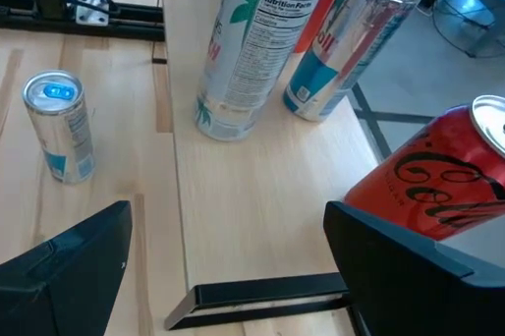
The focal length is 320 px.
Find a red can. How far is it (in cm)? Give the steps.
Location: (434, 186)
Edges: (422, 128), (464, 230)
Size in the image = sqrt((464 - 422)**2 + (230 - 128)**2) = 110 px
Physical size ~ 6.7 cm
Distance = focal length * physical size / size in the image = 320 * 6.7 / 110 = 19.5 cm
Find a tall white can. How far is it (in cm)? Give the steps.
Location: (249, 57)
Edges: (211, 35), (281, 70)
Size in the image = sqrt((281 - 211)**2 + (70 - 35)**2) = 78 px
Physical size ~ 5.4 cm
Distance = focal length * physical size / size in the image = 320 * 5.4 / 78 = 22.2 cm
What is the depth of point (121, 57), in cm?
52.4
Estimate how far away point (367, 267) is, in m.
0.084
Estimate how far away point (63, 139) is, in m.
0.312
